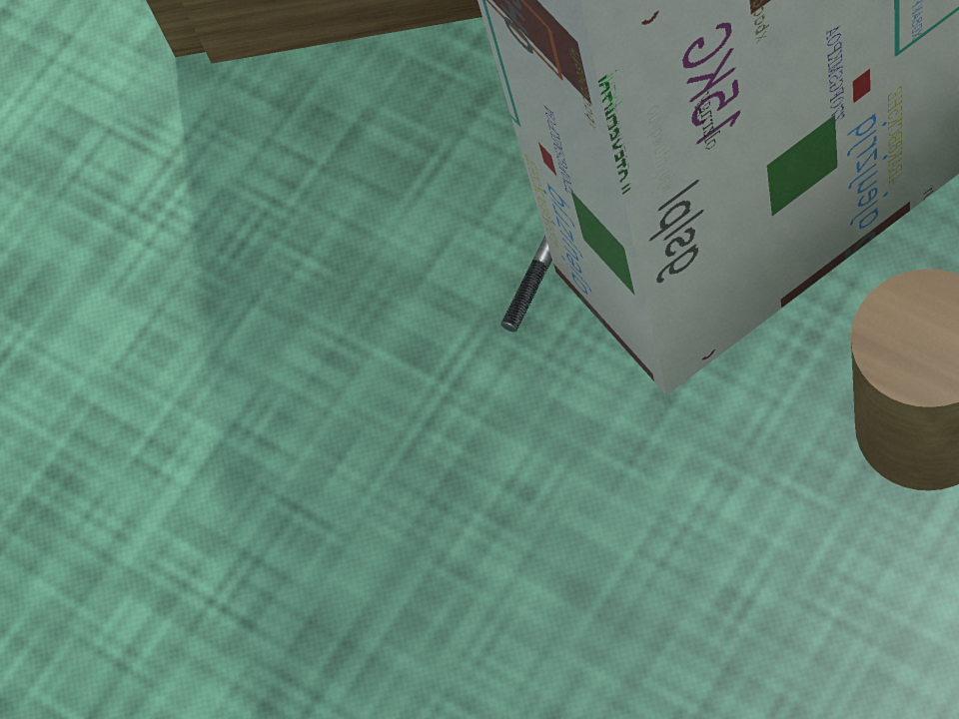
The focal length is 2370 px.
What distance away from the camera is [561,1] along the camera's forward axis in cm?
37.4

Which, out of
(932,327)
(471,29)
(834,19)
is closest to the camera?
(834,19)

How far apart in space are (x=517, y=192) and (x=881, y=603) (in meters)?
0.12

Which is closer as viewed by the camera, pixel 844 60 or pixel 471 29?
pixel 844 60

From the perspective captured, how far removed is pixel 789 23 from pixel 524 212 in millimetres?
121

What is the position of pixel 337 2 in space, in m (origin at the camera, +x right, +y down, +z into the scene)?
(-0.032, -0.081, 0.535)

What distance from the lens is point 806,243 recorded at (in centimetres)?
48.4

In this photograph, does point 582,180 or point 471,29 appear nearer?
point 582,180

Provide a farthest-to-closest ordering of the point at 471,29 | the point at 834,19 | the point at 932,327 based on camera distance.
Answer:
the point at 471,29, the point at 932,327, the point at 834,19

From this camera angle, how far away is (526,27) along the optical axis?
0.40 meters

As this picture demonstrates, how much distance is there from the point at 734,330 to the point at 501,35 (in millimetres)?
102

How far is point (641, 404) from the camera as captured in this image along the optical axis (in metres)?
0.50

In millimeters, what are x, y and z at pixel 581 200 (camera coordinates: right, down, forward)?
(19, -30, 449)

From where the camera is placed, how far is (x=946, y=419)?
0.45m

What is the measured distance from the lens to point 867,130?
0.46m

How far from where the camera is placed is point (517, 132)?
1.504 feet

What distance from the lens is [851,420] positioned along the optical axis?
48.8 centimetres

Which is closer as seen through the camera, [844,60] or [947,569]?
[844,60]

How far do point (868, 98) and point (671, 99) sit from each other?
6.4cm

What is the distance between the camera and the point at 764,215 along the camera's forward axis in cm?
46.2

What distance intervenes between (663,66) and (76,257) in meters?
0.19

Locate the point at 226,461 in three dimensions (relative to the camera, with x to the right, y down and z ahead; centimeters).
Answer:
(-5.4, 2.2, 50.7)

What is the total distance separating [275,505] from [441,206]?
0.255 ft
